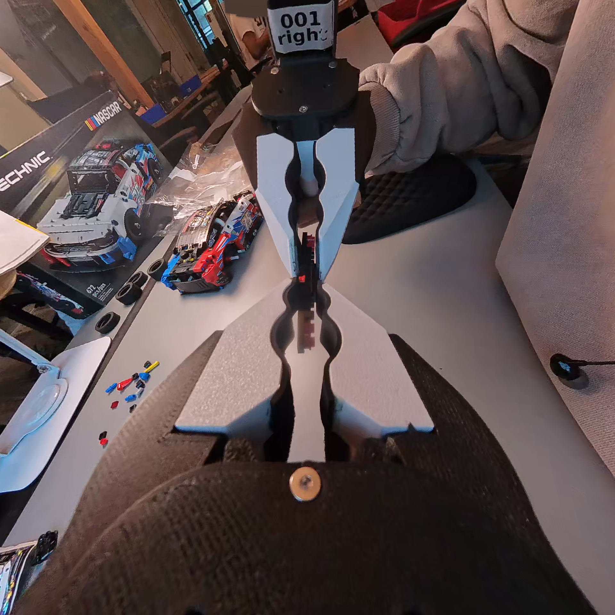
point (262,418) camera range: 68 millimetres
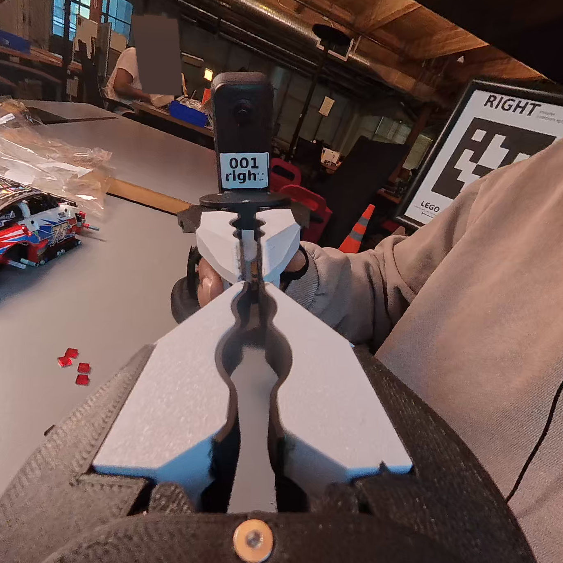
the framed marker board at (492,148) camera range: 716 millimetres
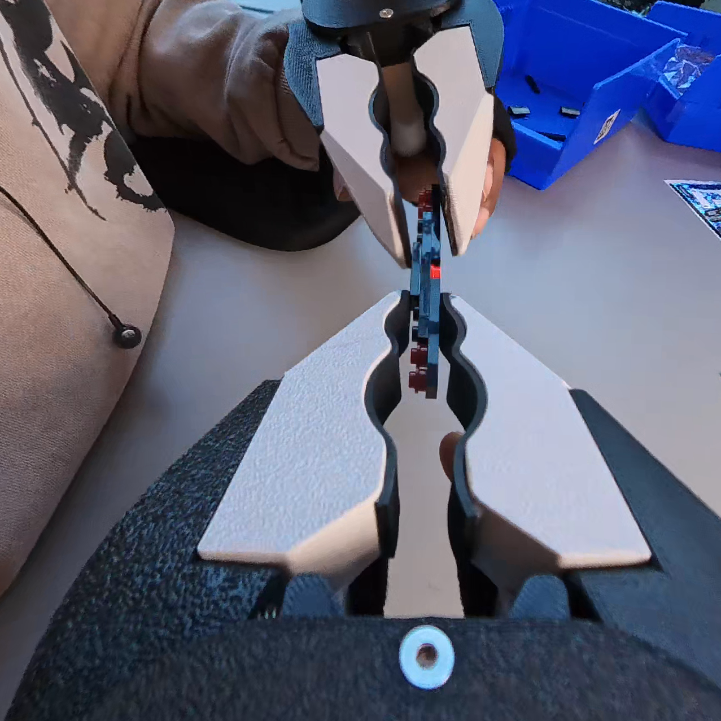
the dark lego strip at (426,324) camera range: 130 millimetres
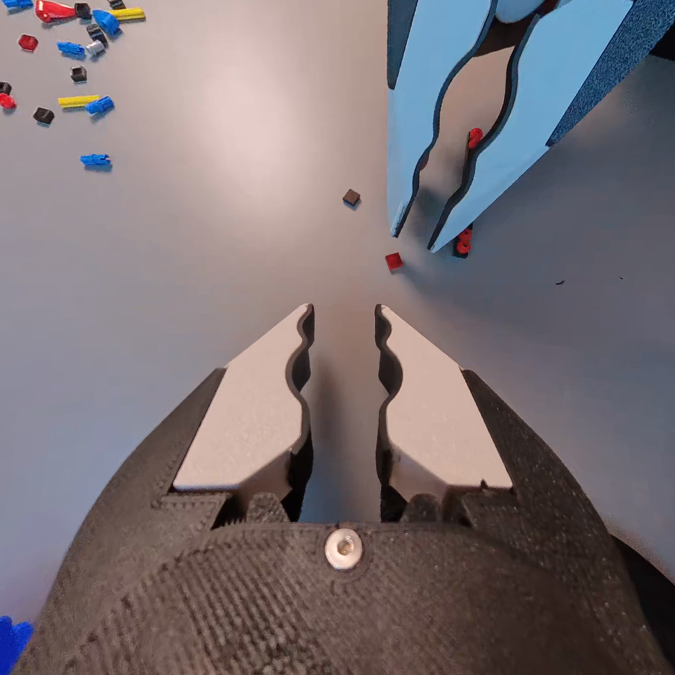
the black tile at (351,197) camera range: 185 millimetres
